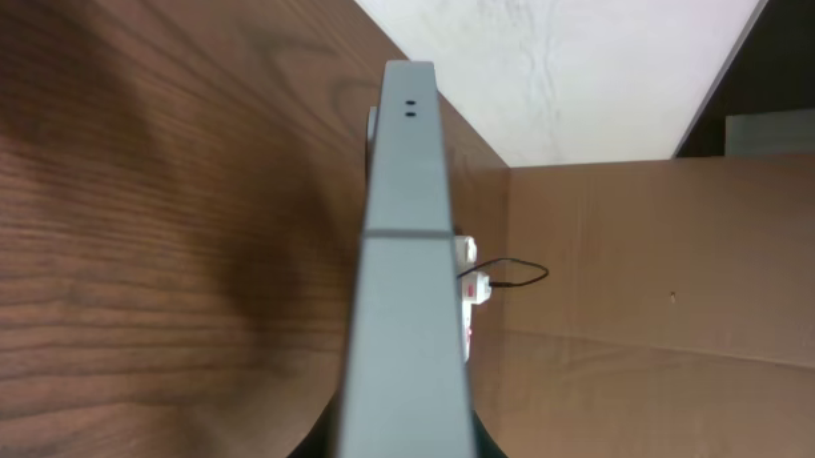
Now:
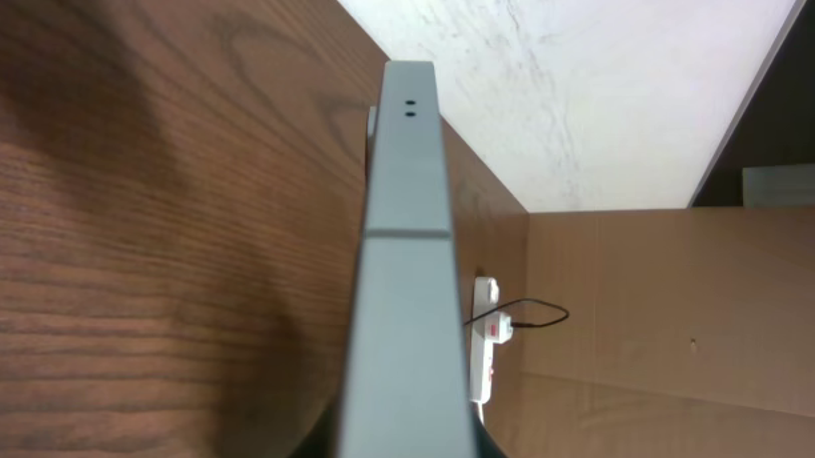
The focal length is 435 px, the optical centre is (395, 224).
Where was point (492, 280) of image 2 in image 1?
[469, 238]
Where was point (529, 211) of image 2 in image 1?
[510, 165]
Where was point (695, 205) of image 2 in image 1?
[679, 156]
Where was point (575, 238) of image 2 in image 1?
[557, 193]
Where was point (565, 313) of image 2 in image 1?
[544, 271]
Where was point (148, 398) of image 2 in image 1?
[41, 402]
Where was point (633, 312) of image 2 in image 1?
[613, 266]
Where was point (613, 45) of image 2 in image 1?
out of view
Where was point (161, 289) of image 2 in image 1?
[49, 270]
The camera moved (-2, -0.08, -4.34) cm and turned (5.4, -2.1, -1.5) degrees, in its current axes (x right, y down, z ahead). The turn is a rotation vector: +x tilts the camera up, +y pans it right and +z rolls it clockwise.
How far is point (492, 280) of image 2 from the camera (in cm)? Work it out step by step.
Match in image 1: (469, 238)
Lens distortion: small
Corrected for the turn = (469, 238) rotated by (-5.4, 2.1, 1.5) degrees = (485, 282)
Shift in x = 485 - 492 = -7 px, too small to triangulate
Depth by eye ≈ 74.4 cm
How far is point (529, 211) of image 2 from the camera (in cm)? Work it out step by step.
Match in image 1: (510, 165)
Lens distortion: small
Corrected for the turn = (510, 165) rotated by (-5.4, 2.1, 1.5) degrees = (527, 209)
Shift in x = 527 - 529 = -2 px, too small to triangulate
Depth by eye ≈ 114.3 cm
